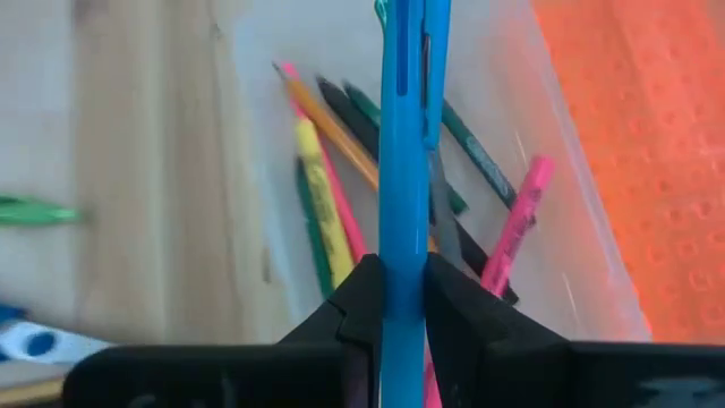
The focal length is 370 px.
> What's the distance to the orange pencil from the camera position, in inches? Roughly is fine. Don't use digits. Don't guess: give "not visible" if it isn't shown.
Seven inches.
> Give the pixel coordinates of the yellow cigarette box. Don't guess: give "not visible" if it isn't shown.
not visible
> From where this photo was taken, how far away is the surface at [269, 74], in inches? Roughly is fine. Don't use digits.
Eight inches.
